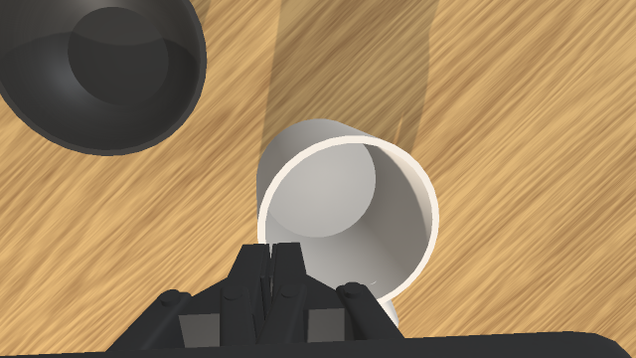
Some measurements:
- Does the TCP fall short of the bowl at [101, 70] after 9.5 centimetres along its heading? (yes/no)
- Yes.
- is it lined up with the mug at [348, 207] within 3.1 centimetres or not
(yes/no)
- No.
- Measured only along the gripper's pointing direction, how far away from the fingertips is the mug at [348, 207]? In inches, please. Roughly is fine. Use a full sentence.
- The forward distance from the fingertips along the gripper's pointing direction to the mug at [348, 207] is 5 inches.
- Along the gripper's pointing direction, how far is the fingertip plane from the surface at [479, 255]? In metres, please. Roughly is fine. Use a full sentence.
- The forward distance from the fingertips along the gripper's pointing direction to the surface at [479, 255] is 0.13 metres.
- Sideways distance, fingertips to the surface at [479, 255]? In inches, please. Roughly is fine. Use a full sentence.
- Measured sideways from the fingers, the position of the surface at [479, 255] is 5 inches to the right.
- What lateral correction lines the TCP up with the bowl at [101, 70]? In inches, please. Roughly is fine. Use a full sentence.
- The left-right offset of the bowl at [101, 70] with respect to the end effector is 4 inches to the left.
